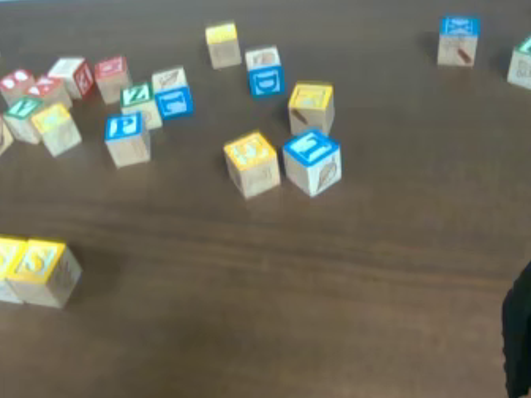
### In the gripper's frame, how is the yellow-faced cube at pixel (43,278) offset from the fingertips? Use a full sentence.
In the tool frame, the offset from the fingertips to the yellow-faced cube at pixel (43,278) is 11.2cm to the left, 15.4cm down and 18.3cm forward.

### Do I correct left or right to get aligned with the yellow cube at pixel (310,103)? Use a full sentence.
The yellow cube at pixel (310,103) lies to the gripper's right.

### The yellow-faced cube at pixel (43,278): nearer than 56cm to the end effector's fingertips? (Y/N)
Y

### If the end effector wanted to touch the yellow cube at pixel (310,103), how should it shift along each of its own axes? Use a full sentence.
The hand-frame displacement from the fingertips to the yellow cube at pixel (310,103) is 7.2cm to the right, 8.3cm down and 30.6cm forward.

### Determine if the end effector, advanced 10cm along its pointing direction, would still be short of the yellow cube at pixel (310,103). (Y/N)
Y

